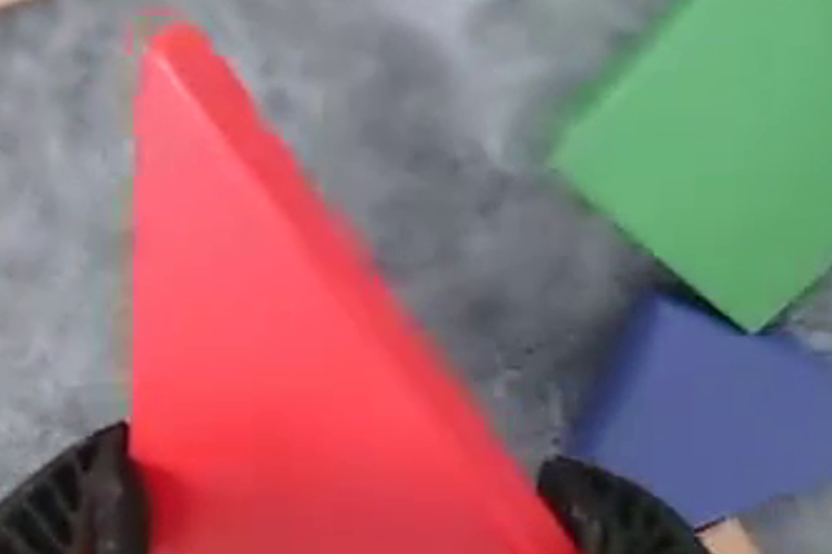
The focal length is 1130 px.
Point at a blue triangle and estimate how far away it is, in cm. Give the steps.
Location: (745, 409)
Opposite edges: (742, 513), (799, 339)
Size in the image = √((799 − 742)² + (513 − 339)²) = 183 px
True size ≈ 2.6 cm
Depth = focal length × true size ÷ size in the image = 1130 × 2.6 ÷ 183 = 16.1 cm
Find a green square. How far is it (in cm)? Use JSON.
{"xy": [770, 129], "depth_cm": 13.3}
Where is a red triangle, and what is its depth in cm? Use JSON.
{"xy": [294, 449], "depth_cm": 10.8}
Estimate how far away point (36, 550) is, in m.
0.106
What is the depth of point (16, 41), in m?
0.135
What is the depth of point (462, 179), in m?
0.145
